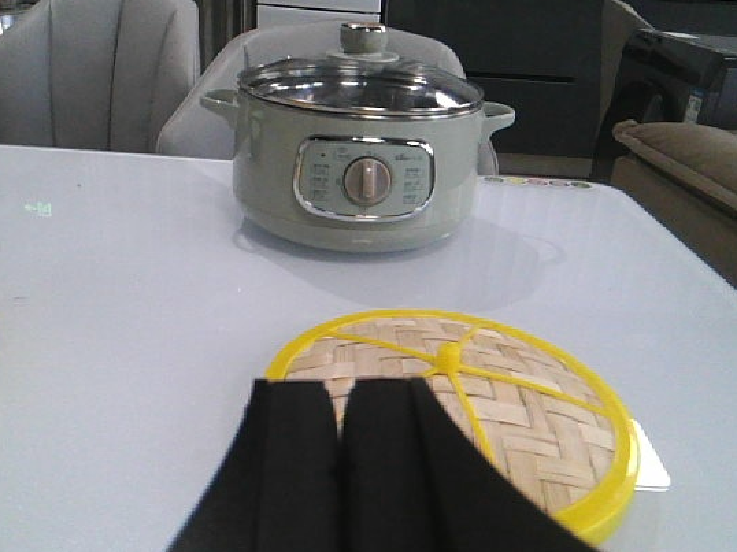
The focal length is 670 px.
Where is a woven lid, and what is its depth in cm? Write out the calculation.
Location: (551, 426)
Edge pixels: (322, 324), (636, 474)
Span in pixels = sqrt((636 - 322)^2 + (474 - 324)^2) = 348 px
True span: about 21.1 cm
Depth = focal length * true span / span in pixels = 670 * 21.1 / 348 = 40.6 cm
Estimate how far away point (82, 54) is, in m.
1.48
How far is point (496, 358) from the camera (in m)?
0.42
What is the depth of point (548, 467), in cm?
34.6
